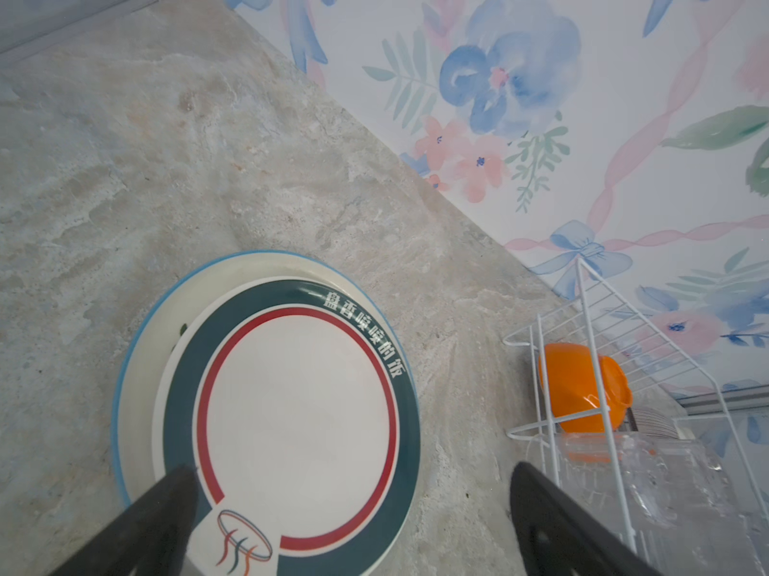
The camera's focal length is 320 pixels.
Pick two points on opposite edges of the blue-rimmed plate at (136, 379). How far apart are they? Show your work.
Physical size ≈ 20.0 cm
Opposite edges: (112, 413), (418, 413)
Size in pixels = 418 - 112 = 306 px
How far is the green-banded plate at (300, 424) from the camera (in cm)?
20.9
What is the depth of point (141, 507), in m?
0.075
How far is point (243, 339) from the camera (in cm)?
21.1
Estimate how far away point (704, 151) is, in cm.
39.3
